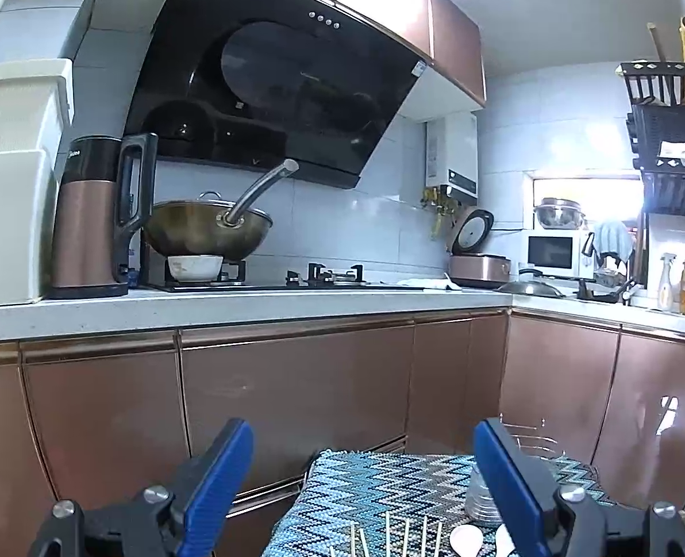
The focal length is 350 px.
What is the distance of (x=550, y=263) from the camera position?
159.7 centimetres

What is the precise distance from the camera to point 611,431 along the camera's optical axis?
891 millimetres

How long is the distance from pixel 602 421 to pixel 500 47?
1.946 m

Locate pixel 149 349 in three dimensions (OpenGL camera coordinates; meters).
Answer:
(-0.294, -0.097, -0.468)

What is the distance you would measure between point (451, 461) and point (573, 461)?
0.963 ft

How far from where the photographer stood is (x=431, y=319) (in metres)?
0.915

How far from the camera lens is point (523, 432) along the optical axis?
116.2 centimetres

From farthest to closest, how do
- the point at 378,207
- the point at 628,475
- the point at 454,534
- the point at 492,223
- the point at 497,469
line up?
1. the point at 492,223
2. the point at 378,207
3. the point at 628,475
4. the point at 454,534
5. the point at 497,469

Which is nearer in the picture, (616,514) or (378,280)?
(616,514)

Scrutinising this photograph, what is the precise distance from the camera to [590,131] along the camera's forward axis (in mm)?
1440

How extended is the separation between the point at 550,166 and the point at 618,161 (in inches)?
15.83

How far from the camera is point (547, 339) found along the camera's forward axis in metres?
1.130

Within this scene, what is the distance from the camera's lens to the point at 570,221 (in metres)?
1.542

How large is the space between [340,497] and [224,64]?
100.1 cm

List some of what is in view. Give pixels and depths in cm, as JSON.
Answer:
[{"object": "wok", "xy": [209, 230], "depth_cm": 70.1}, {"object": "kettle", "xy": [91, 233], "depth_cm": 44.4}]

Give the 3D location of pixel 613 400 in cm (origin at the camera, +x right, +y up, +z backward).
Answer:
(94.4, -39.4, -90.5)

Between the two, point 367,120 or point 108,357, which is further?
point 367,120

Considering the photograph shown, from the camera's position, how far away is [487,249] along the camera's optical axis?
1911 millimetres
